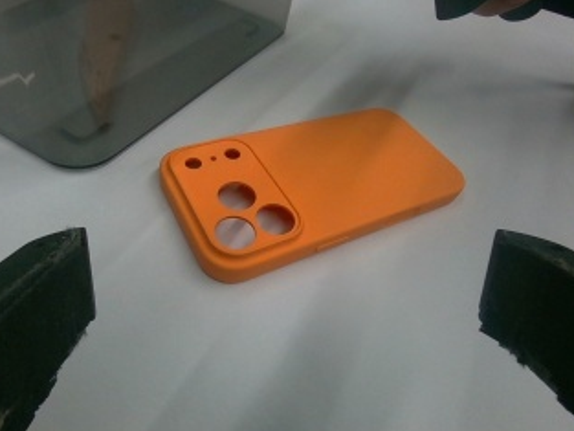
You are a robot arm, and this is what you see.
1. Depth to the case at pixel x=312, y=193, please. Roughly is fine. Reply in plain English.
Close to 19cm.
2. Estimate the distance from the camera to the point at x=373, y=325. Roughly is fine. Reply in plain English.
17cm from the camera.
3. Which of these two is further from the camera: the point at x=409, y=369, the point at x=364, y=134? Reply in plain English.
the point at x=364, y=134
4. Depth estimate for the point at x=474, y=66, please. Roughly is fine. Reply in plain English.
It's about 35cm away.
5. Estimate the camera's range to the point at x=178, y=83. Roughly is fine. Reply in plain English.
Approximately 25cm.
